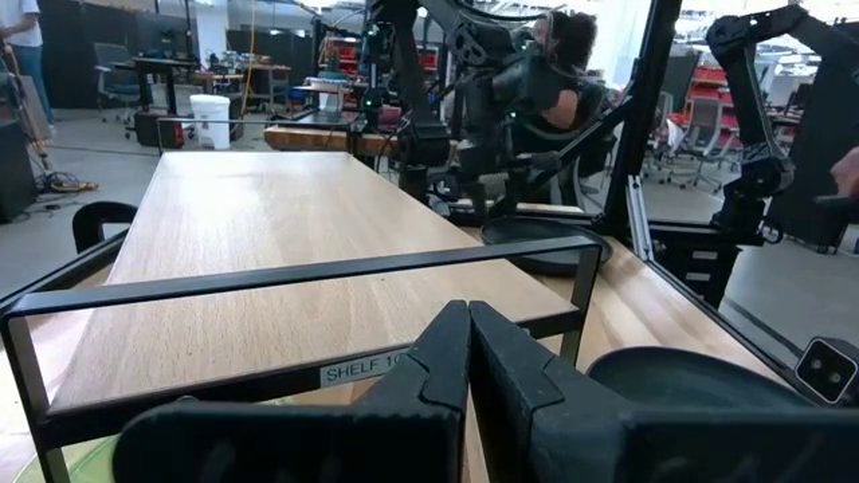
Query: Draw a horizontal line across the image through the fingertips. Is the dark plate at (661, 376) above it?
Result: No.
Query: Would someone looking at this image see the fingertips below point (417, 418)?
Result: No.
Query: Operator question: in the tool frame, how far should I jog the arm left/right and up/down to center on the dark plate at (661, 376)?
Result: Shift 0.194 meters right and 0.187 meters down.
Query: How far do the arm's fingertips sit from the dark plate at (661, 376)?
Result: Around 0.353 meters to the dark plate at (661, 376).
